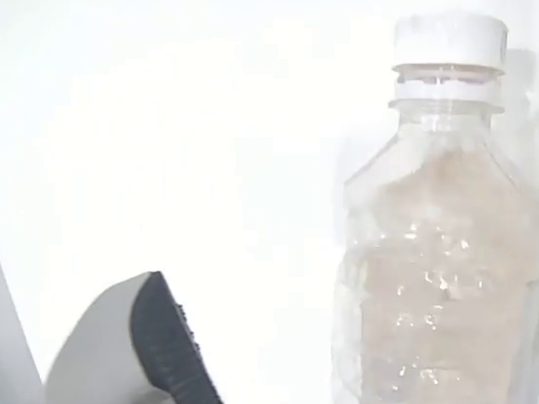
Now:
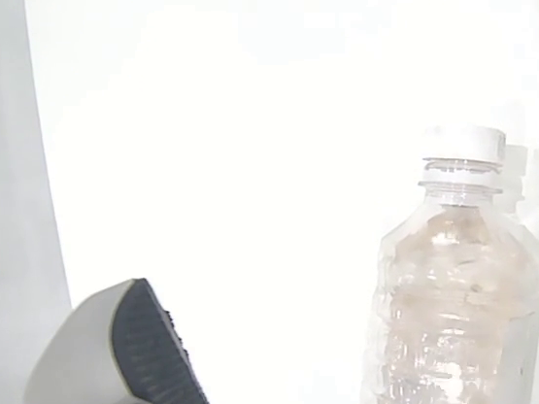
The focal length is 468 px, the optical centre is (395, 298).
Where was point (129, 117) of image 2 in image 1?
[46, 48]
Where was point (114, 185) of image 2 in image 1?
[39, 132]
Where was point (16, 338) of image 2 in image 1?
[5, 303]
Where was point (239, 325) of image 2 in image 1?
[196, 292]
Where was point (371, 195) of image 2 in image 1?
[337, 129]
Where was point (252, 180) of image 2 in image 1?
[194, 116]
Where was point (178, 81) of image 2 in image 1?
out of view
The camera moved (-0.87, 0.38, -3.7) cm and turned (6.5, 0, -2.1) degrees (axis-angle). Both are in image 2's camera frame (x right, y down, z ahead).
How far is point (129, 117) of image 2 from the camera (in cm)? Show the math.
Same point in image 1: (46, 48)
Lens distortion: too large to triangulate
Depth ≈ 24.9 cm
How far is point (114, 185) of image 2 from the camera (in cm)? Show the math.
Same point in image 1: (39, 132)
Lens distortion: too large to triangulate
Depth ≈ 26.2 cm
